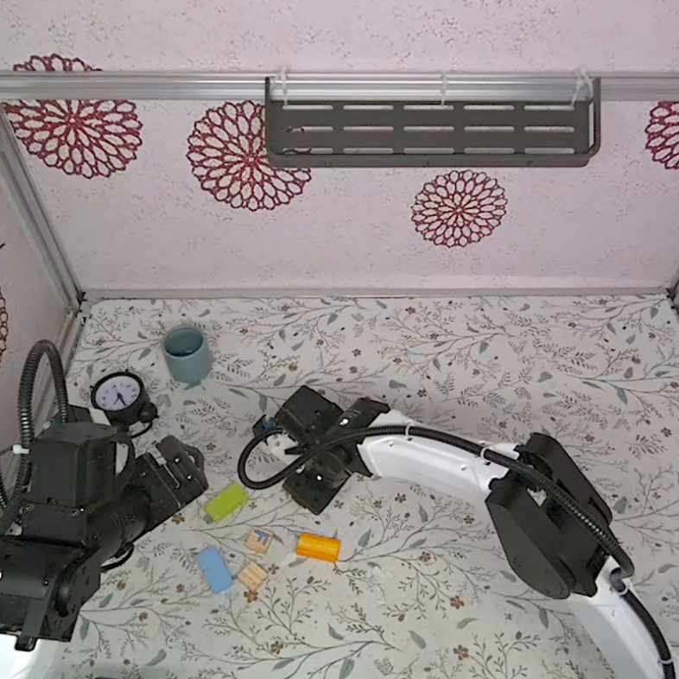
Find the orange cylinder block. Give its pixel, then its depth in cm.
(326, 549), 90.4 cm
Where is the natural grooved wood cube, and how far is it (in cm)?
(252, 574), 87.9 cm
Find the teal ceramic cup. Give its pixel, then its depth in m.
(189, 354), 1.056 m
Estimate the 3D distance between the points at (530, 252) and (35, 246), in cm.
91.4
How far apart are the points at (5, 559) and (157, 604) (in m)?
0.449
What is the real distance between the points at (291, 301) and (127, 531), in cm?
71.2
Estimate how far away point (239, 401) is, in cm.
108.1
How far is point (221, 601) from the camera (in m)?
0.869
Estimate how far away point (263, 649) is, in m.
0.833
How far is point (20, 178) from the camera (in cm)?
104.5
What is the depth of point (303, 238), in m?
1.199
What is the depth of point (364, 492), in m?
0.972
